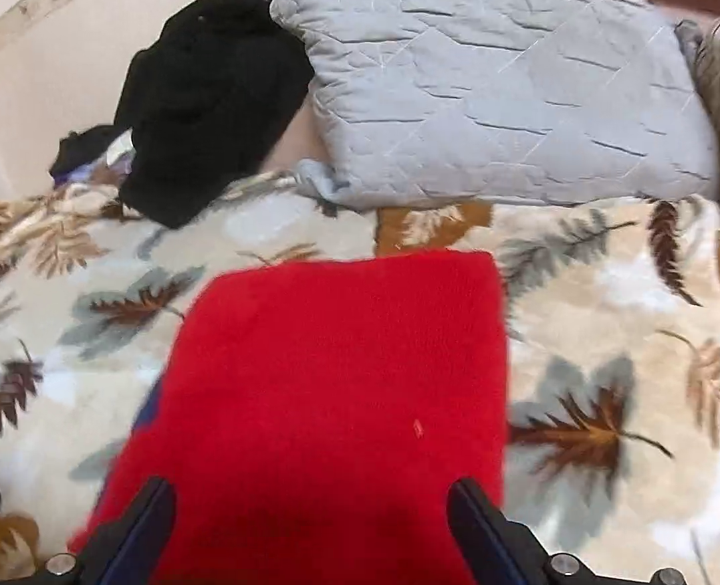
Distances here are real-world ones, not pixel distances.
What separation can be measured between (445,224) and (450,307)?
0.17 m

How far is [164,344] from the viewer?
31.2cm

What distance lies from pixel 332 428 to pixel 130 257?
37.5 centimetres

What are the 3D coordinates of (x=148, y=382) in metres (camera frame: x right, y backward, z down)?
(-0.160, -0.277, 0.065)

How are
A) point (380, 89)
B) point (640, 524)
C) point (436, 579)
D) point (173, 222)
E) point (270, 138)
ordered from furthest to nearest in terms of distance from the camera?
point (270, 138) > point (173, 222) > point (380, 89) > point (640, 524) > point (436, 579)

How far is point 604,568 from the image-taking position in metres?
0.15

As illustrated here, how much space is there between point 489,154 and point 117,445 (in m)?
0.42

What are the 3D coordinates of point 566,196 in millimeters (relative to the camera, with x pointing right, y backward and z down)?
(229, -408, -113)

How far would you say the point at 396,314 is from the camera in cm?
24.9

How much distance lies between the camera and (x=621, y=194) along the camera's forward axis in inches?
15.84

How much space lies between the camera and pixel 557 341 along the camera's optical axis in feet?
0.94

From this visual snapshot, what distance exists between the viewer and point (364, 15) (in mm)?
421

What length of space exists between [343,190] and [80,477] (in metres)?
0.36

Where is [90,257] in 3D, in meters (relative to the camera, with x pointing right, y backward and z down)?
(-0.341, -0.447, -0.059)

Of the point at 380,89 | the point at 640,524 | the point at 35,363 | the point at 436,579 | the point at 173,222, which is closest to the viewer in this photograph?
the point at 436,579

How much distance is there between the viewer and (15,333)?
0.32 meters

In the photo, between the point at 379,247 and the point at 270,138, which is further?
the point at 270,138

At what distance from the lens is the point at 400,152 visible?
403mm

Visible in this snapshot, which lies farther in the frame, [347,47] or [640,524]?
[347,47]

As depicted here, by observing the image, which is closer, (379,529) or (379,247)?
(379,529)

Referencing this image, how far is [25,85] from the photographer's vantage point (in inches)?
29.12

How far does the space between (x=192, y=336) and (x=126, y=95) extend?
71.2 cm
